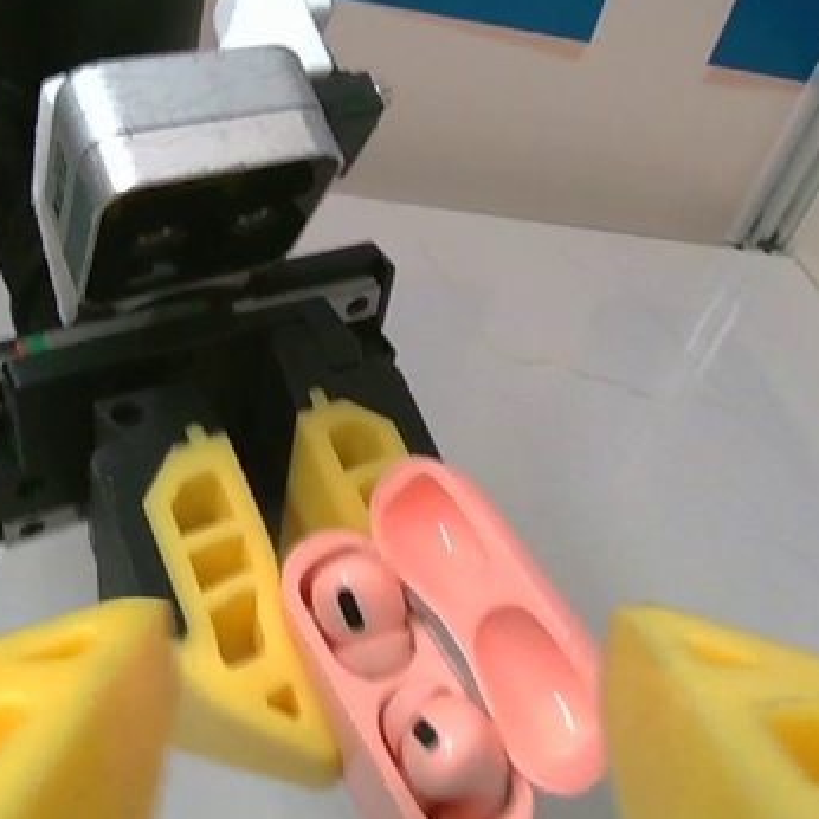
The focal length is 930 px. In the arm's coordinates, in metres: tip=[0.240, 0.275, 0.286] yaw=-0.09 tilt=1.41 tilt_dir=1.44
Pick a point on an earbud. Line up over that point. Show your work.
Earbud: pixel (358, 602)
Going straight down, the gripper lands: below the picture
Error right in the picture ≈ 0.007 m
Error up in the picture ≈ 0.039 m
Picture right, in the arm's axes = (cos(yaw), sin(yaw)) = (cos(-0.09), sin(-0.09)) = (0.996, -0.090)
Picture up, in the arm's axes = (-sin(yaw), cos(yaw)) = (0.090, 0.996)
Move = error right × picture right + error up × picture up = 0.007 × (0.996, -0.090) + 0.039 × (0.090, 0.996) = (0.010, 0.038) m
New position = tip + move = (0.240, 0.275) + (0.010, 0.038) = (0.250, 0.313) m
Distance to move = √(0.010² + 0.038²) = 0.039 m
Lined up already (within 0.02 m)? 0.039 ≥ 0.02, so no
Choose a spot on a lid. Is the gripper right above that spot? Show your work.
Lid: pixel (526, 649)
Going straight down, the gripper lands: below the picture
Error right in the picture ≈ 0.032 m
Error up in the picture ≈ 0.031 m
Picture right, in the arm's axes = (cos(yaw), sin(yaw)) = (cos(-0.09), sin(-0.09)) = (0.996, -0.090)
Picture up, in the arm's axes = (-sin(yaw), cos(yaw)) = (0.090, 0.996)
Move = error right × picture right + error up × picture up = 0.032 × (0.996, -0.090) + 0.031 × (0.090, 0.996) = (0.035, 0.028) m
New position = tip + move = (0.240, 0.275) + (0.035, 0.028) = (0.275, 0.303) m
Distance to move = √(0.035² + 0.028²) = 0.045 m
Lined up (within 0.02 m)? 0.045 ≥ 0.02, so no
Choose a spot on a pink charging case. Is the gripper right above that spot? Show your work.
Pink charging case: pixel (453, 550)
Going straight down, the gripper lands: below the picture
Error right in the picture ≈ 0.022 m
Error up in the picture ≈ 0.049 m
Picture right, in the arm's axes = (cos(yaw), sin(yaw)) = (cos(-0.09), sin(-0.09)) = (0.996, -0.090)
Picture up, in the arm's axes = (-sin(yaw), cos(yaw)) = (0.090, 0.996)
Move = error right × picture right + error up × picture up = 0.022 × (0.996, -0.090) + 0.049 × (0.090, 0.996) = (0.026, 0.047) m
New position = tip + move = (0.240, 0.275) + (0.026, 0.047) = (0.266, 0.322) m
Distance to move = √(0.026² + 0.047²) = 0.054 m
Lined up (within 0.02 m)? 0.054 ≥ 0.02, so no
